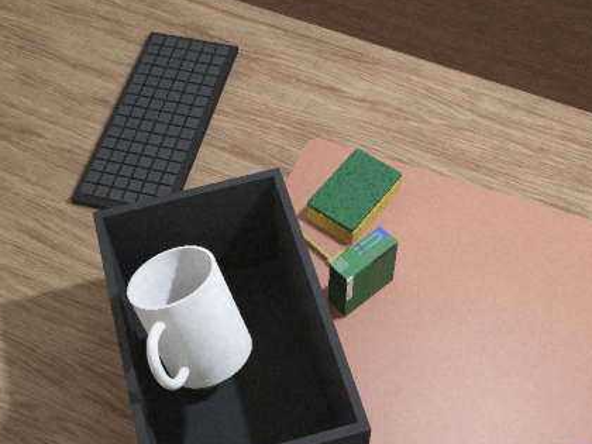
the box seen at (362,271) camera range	101 cm
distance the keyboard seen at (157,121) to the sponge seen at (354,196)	29 cm
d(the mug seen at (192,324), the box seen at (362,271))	25 cm
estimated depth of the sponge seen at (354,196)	112 cm
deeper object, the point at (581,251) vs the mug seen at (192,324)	the point at (581,251)
